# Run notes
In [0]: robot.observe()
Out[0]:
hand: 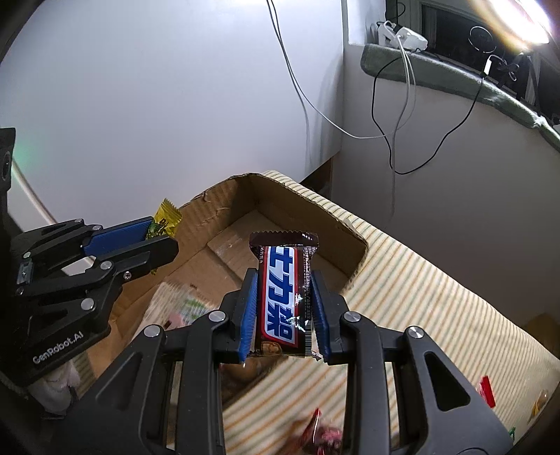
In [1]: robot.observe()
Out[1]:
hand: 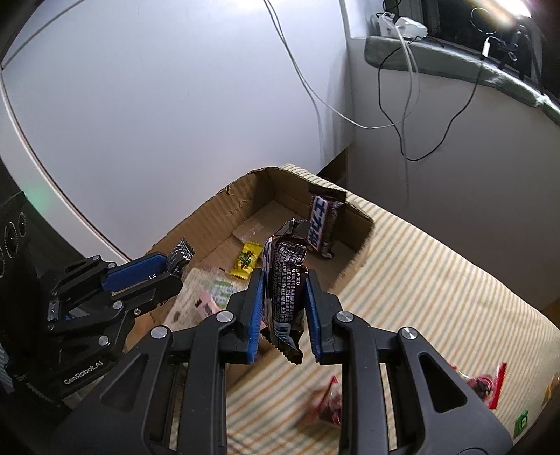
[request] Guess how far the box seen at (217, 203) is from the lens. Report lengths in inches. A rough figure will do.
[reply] Close to 10 inches.
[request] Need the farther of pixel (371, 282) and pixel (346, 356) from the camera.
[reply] pixel (371, 282)
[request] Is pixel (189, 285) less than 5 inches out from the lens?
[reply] No
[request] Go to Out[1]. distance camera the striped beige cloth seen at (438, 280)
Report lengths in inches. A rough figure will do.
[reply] I'd estimate 7 inches.
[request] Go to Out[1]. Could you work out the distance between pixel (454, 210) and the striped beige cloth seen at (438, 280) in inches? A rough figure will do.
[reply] About 16 inches.
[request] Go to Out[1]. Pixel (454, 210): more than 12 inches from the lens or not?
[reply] Yes
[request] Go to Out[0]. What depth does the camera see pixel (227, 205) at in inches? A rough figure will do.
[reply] Its depth is about 10 inches.
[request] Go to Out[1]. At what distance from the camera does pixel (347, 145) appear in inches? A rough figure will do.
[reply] I'd estimate 23 inches.
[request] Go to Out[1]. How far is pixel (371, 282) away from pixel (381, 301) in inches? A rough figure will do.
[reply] That's roughly 1 inch.
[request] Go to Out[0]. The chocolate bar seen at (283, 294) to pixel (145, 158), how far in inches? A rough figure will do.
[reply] Looks like 9 inches.
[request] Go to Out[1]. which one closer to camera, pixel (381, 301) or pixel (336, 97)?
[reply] Should be pixel (381, 301).
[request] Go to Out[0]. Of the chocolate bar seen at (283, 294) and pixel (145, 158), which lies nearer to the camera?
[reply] The nearer one is the chocolate bar seen at (283, 294).
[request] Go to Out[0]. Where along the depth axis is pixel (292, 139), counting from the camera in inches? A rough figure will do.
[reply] 16 inches.
